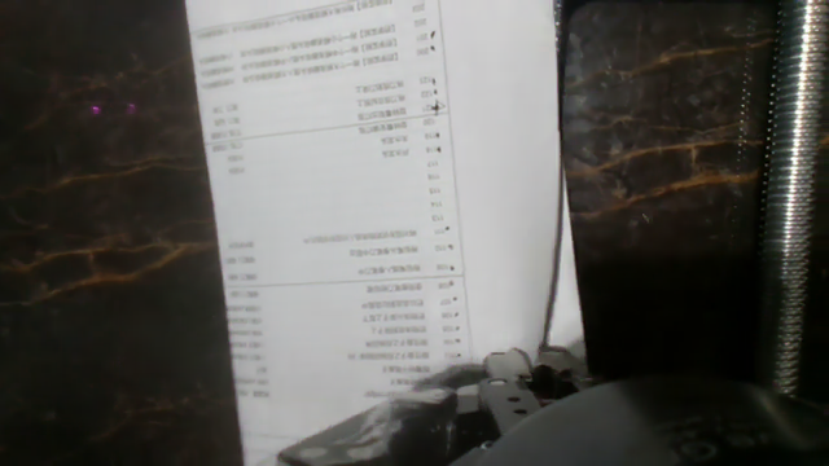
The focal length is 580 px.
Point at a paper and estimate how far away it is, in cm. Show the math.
Location: (378, 101)
Edges: (218, 232), (558, 188)
Size in pixels = sqrt((558 - 218)^2 + (232 - 188)^2) = 343 px
True size ≈ 14.2 cm
Distance = focal length * true size / size in pixels = 580 * 14.2 / 343 = 24.0 cm
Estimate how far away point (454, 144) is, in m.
0.222
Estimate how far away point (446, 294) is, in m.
0.228
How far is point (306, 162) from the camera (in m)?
0.237
